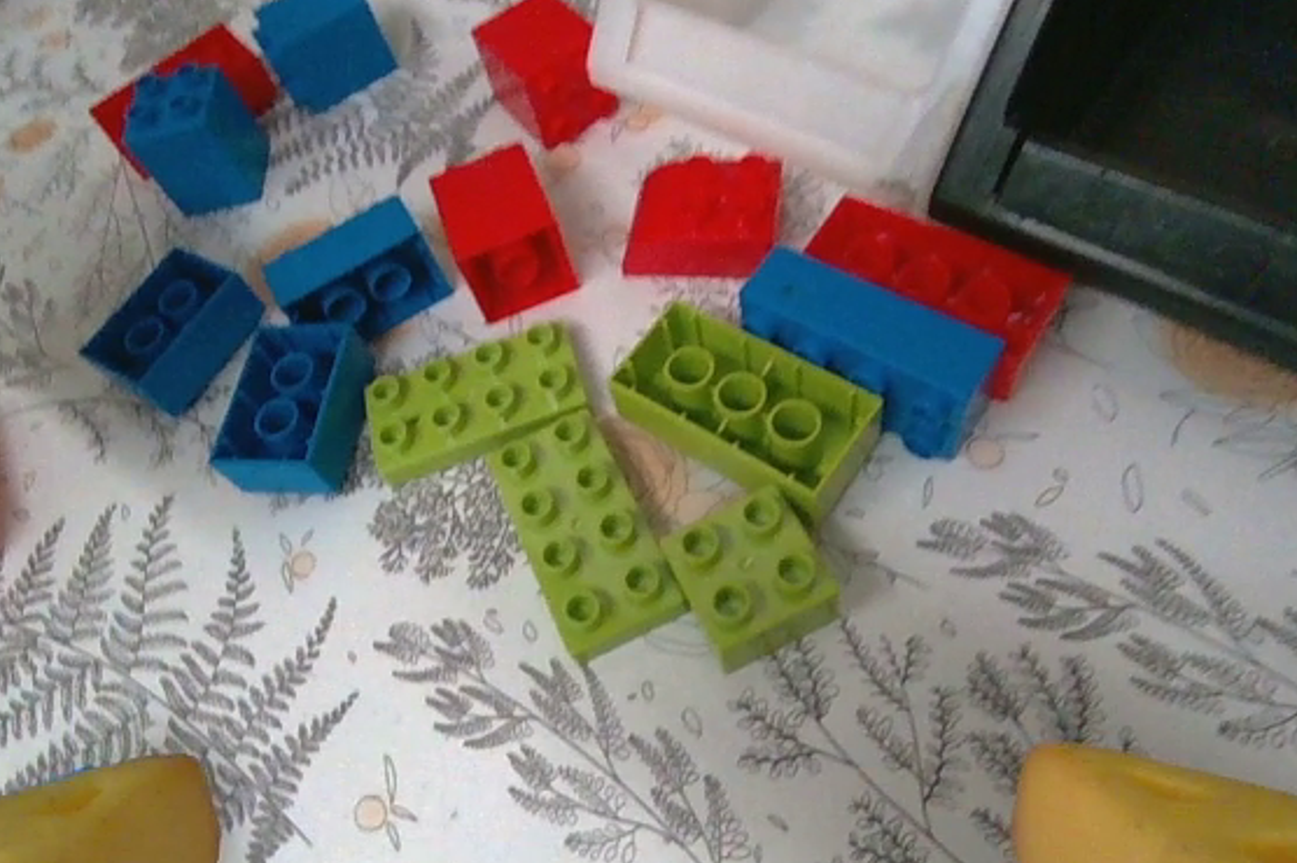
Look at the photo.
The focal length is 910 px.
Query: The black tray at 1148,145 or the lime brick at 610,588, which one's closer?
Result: That's the lime brick.
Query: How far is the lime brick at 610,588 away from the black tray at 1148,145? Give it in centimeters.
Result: Roughly 20.5 centimeters in a straight line.
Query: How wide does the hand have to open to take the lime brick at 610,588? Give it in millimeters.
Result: 31 millimeters
